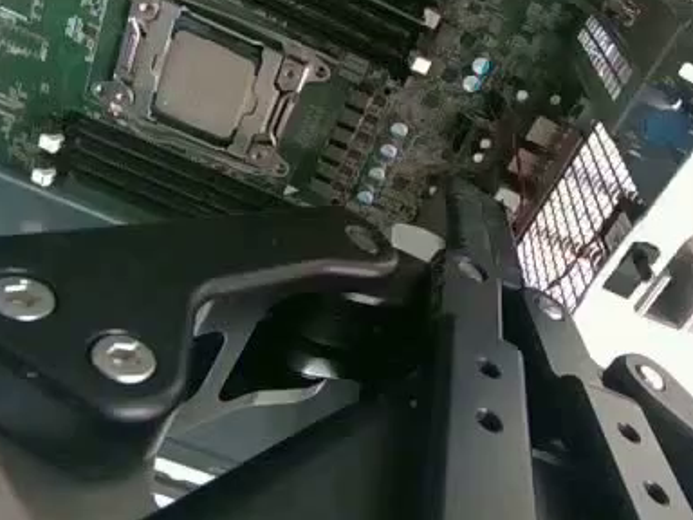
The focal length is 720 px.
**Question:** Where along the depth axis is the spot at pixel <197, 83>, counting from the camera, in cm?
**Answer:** It's roughly 34.5 centimeters from the lens.

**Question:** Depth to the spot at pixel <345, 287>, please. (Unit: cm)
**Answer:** Maybe 11.1 centimeters.

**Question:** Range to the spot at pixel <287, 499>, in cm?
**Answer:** The spot at pixel <287, 499> sits about 7.2 centimeters away.

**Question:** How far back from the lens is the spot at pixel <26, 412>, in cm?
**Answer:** The camera is 7.2 centimeters from the spot at pixel <26, 412>.

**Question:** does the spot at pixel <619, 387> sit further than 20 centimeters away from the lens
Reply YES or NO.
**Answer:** NO

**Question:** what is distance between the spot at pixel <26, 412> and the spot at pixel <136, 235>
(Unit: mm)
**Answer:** About 30 millimeters apart.

